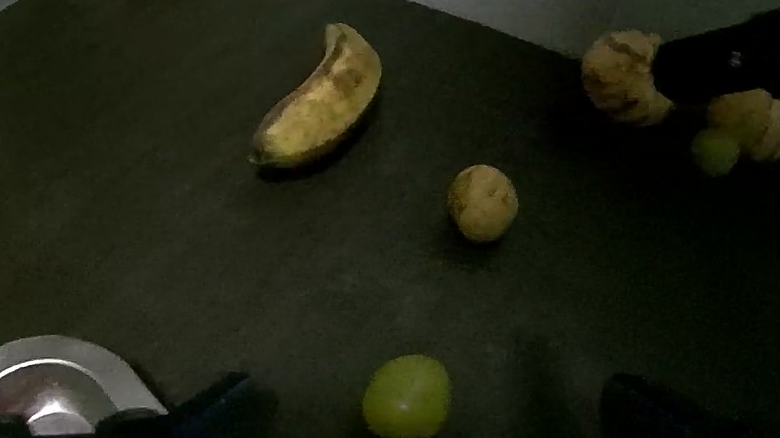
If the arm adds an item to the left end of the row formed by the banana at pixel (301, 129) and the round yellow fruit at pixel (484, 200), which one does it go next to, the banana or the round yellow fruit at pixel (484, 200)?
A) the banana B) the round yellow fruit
A
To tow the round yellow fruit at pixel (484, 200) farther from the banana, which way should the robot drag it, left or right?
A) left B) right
B
